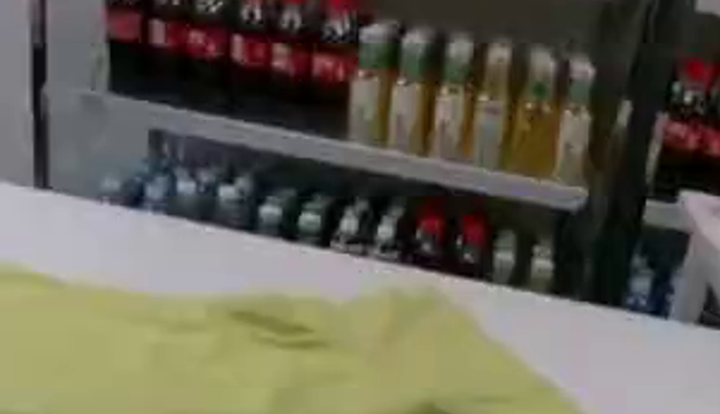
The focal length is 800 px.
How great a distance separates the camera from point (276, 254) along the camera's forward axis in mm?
673

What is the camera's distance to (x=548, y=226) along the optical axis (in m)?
1.545

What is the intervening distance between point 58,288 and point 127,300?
0.046 m

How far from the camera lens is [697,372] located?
55.2 cm

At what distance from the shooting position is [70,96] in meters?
1.508

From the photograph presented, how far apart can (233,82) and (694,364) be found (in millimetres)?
1061

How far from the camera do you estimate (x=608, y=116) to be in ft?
4.165

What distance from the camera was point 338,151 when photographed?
140.2 centimetres

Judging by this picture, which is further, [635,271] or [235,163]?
[235,163]

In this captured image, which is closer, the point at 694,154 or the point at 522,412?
the point at 522,412

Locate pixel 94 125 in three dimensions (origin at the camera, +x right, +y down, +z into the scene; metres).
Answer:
(-0.491, -0.146, 1.617)

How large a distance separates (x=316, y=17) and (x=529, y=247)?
1.857 feet

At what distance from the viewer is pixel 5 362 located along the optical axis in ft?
1.493

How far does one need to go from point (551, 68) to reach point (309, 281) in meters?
0.846

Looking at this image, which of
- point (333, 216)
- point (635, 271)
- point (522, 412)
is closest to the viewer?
point (522, 412)

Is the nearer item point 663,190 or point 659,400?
point 659,400

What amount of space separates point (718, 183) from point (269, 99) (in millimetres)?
802

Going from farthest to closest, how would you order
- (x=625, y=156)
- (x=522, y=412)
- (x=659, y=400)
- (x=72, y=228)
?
1. (x=625, y=156)
2. (x=72, y=228)
3. (x=659, y=400)
4. (x=522, y=412)

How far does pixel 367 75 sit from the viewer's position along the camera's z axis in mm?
1399

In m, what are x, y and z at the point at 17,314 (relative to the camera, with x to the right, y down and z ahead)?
(-0.205, 0.067, 0.513)

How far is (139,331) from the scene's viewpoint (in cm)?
50.7

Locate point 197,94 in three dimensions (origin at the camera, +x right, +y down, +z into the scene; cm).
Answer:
(-27.7, -19.1, 148.4)

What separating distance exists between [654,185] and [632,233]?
0.337ft
